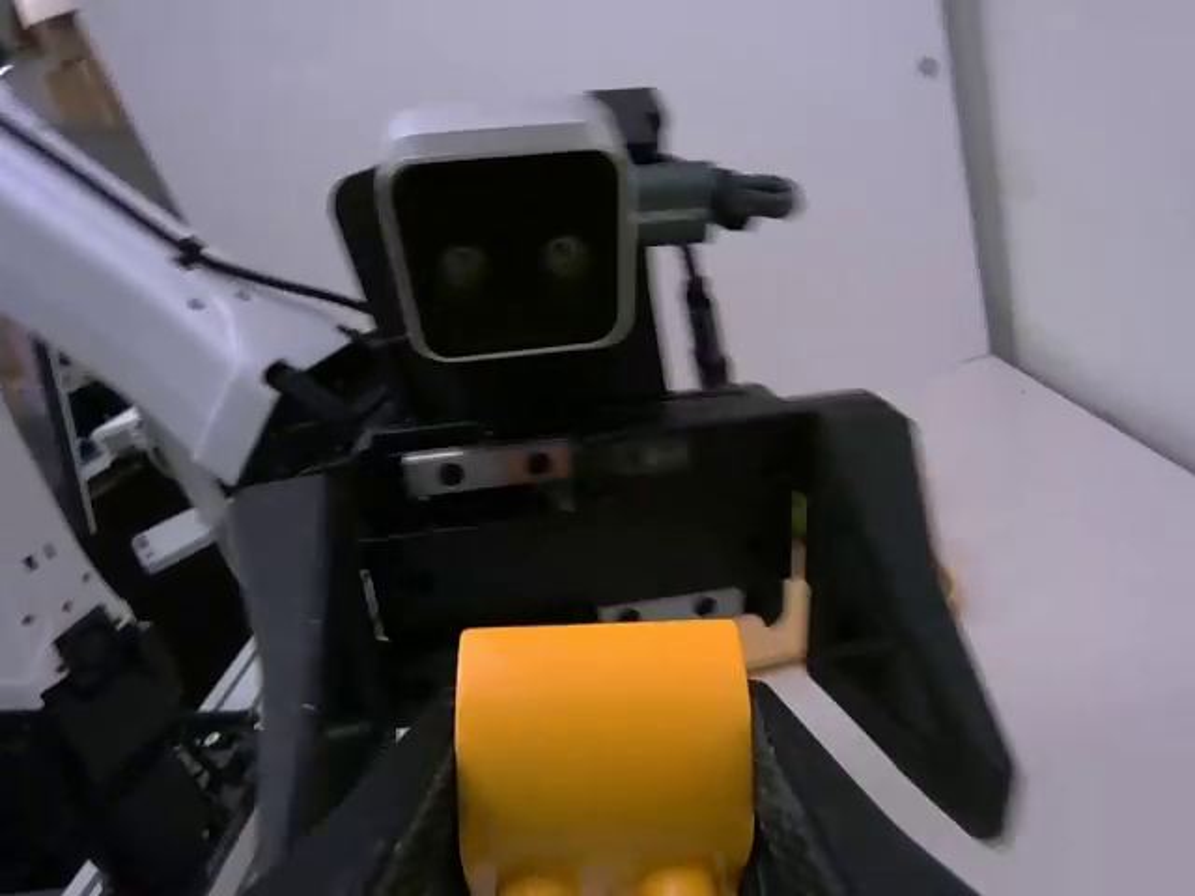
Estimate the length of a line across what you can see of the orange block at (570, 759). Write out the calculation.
Actual size ≈ 3.2 cm
Edges: (457, 765), (752, 752)
Apparent size = √((752 - 457)² + (765 - 752)²) = 295 px
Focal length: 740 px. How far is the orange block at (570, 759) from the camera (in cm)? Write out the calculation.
Depth = focal length · actual size / apparent size = 740 · 3.2 / 295 = 8.0 cm
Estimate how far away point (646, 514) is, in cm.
16.5
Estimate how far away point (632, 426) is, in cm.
15.9
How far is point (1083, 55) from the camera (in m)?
0.55
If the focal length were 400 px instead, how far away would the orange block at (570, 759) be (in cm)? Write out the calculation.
Depth = focal length · actual size / apparent size = 400 · 3.2 / 295 = 4.3 cm
